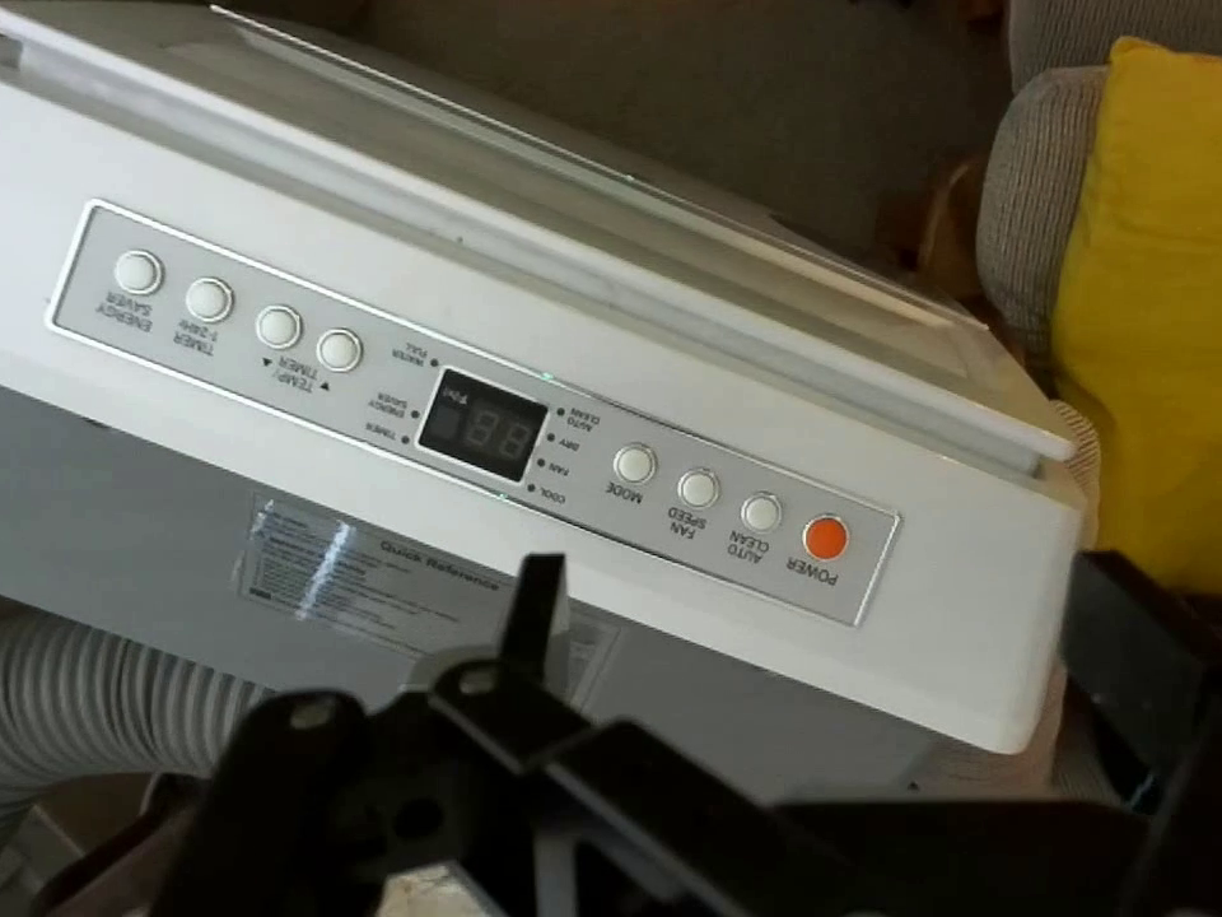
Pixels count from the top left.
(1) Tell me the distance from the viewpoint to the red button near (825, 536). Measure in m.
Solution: 0.358 m
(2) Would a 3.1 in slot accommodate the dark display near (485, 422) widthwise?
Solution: Yes
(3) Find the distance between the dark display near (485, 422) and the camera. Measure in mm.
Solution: 347 mm
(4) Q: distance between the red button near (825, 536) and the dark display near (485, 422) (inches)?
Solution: 5.4 in
